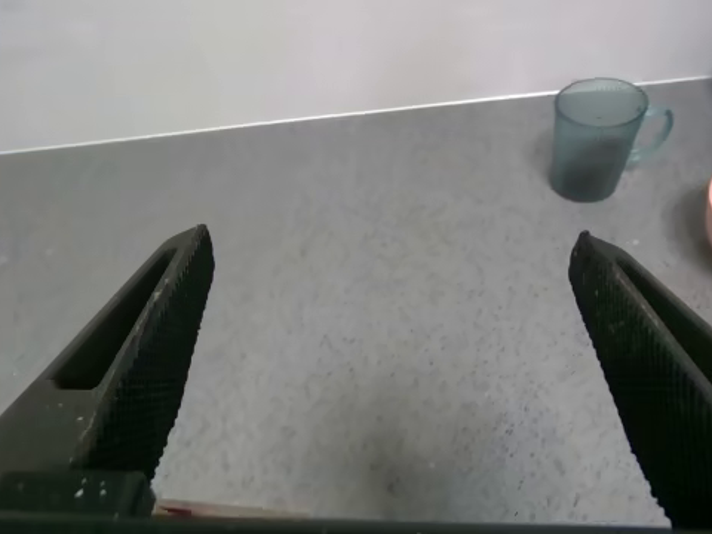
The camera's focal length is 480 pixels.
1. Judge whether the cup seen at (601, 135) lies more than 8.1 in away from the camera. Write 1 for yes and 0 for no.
1
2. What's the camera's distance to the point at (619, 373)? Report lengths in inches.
3.9 in
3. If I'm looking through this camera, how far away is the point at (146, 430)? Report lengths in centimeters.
8.2 cm
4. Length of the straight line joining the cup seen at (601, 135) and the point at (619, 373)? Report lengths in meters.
0.433 m
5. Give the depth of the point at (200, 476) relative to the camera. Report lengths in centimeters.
42.7 cm
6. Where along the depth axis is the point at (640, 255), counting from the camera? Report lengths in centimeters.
48.4 cm
